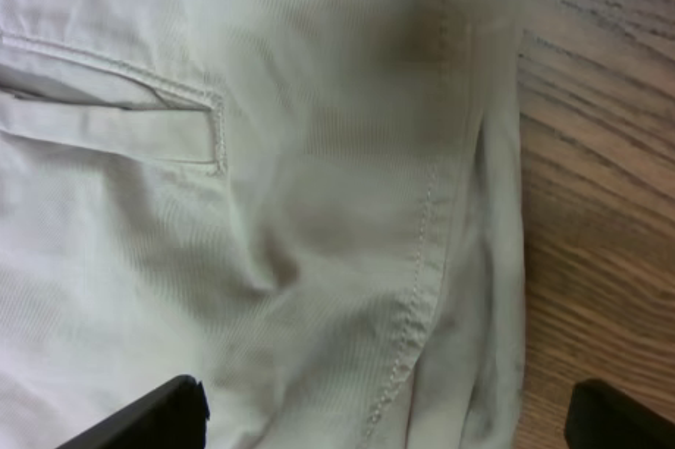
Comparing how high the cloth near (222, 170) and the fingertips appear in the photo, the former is higher.
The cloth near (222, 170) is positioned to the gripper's left.
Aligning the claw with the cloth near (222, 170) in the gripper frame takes 2.3 inches to the left and 0.8 inches up.
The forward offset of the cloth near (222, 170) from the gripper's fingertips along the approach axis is 3.4 inches.
